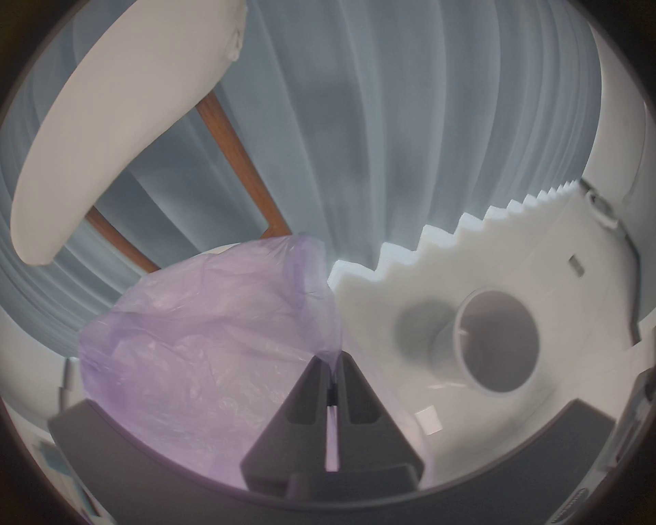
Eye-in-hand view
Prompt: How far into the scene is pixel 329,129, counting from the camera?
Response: 11.2 in

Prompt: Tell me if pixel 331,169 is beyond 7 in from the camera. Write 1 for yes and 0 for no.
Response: 1

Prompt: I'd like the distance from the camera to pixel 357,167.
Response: 13.2 in

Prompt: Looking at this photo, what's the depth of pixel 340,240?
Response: 22.3 in

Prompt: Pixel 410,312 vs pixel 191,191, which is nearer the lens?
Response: Pixel 191,191

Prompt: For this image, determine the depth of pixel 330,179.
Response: 15.2 in

